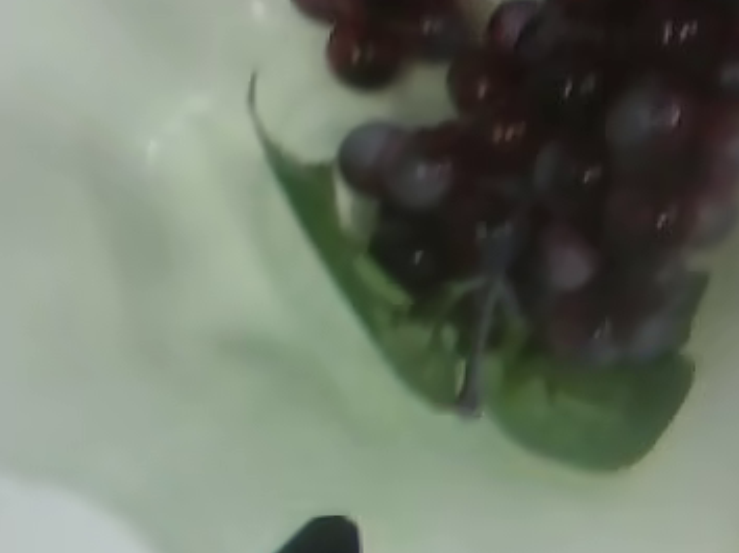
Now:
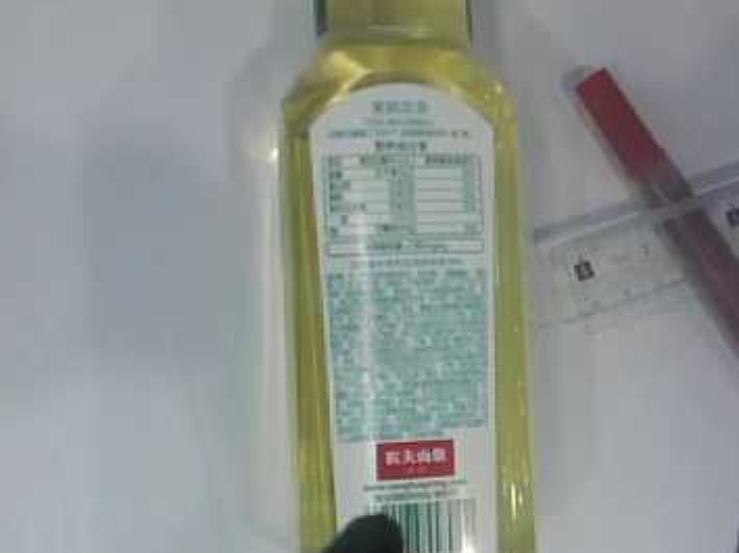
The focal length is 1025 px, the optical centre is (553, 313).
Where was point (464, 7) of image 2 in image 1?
out of view
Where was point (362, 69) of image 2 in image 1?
out of view
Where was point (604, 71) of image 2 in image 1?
out of view
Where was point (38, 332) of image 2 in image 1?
out of view
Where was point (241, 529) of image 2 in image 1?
out of view
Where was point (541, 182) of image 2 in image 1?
out of view
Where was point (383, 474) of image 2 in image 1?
out of view
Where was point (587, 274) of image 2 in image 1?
out of view
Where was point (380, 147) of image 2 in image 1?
out of view
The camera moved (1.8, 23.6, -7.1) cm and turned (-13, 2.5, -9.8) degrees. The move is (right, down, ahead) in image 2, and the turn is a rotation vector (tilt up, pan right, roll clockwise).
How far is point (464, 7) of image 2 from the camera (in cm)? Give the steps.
In image 1: out of view, so can't triangulate
Estimated depth ≈ 27.6 cm
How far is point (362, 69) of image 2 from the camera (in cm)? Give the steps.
In image 1: out of view, so can't triangulate
Estimated depth ≈ 24.9 cm
